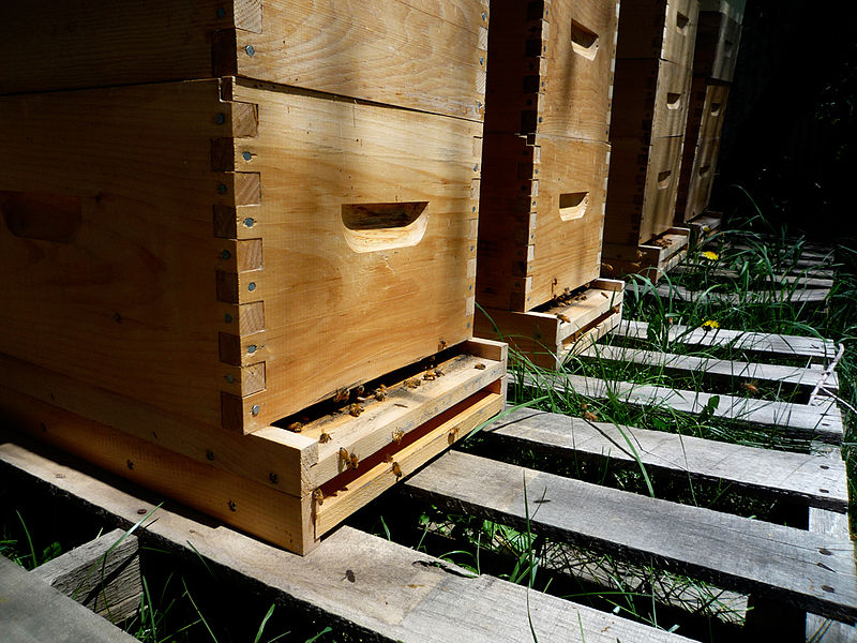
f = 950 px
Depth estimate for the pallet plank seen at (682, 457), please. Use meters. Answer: About 1.075 m
